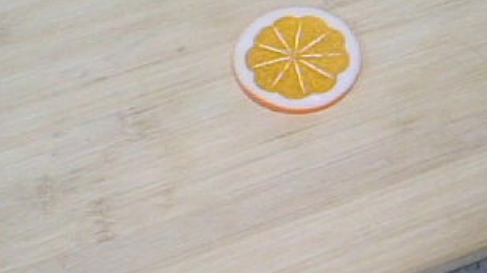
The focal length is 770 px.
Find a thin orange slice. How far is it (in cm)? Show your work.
Position in the image: (294, 54)
Edges: (234, 59), (360, 59)
Size in pixels = 360 - 234 = 126 px
True size: about 5.6 cm
Depth = focal length * true size / size in pixels = 770 * 5.6 / 126 = 34.2 cm
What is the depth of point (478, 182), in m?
0.311
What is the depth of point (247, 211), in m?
0.305
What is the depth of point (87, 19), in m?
0.367
